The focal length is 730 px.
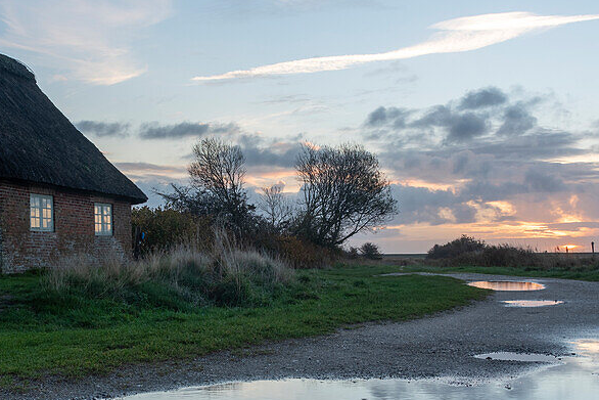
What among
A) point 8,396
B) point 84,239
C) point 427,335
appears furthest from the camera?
point 84,239

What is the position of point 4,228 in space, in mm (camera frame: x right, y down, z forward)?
(-8655, 808, 20542)

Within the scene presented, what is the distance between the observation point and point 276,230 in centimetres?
4146

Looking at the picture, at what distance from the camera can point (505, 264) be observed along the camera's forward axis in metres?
50.5

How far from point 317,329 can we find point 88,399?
21.9ft

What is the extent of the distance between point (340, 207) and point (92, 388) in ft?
154

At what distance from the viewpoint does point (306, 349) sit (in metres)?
11.7

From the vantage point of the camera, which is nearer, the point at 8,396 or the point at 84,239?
the point at 8,396

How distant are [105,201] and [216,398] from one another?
19.9 m

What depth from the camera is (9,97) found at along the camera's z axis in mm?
24961

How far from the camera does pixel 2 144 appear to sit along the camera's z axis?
822 inches

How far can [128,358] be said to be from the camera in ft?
32.5

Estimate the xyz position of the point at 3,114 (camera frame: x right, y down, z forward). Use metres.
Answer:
(-9.66, -2.84, 23.12)

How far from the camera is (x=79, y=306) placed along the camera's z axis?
14351 mm

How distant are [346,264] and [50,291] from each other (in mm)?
33429

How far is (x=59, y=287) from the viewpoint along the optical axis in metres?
14.7

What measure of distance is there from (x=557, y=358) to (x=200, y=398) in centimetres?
594

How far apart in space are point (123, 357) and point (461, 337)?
21.0 ft

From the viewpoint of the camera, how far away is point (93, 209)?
2572cm

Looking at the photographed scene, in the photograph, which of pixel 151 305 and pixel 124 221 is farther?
pixel 124 221

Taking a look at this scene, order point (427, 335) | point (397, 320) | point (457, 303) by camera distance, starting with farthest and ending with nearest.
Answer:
point (457, 303), point (397, 320), point (427, 335)

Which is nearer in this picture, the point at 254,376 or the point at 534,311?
the point at 254,376

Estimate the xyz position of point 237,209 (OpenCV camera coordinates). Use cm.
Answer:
(-354, 54, 4141)
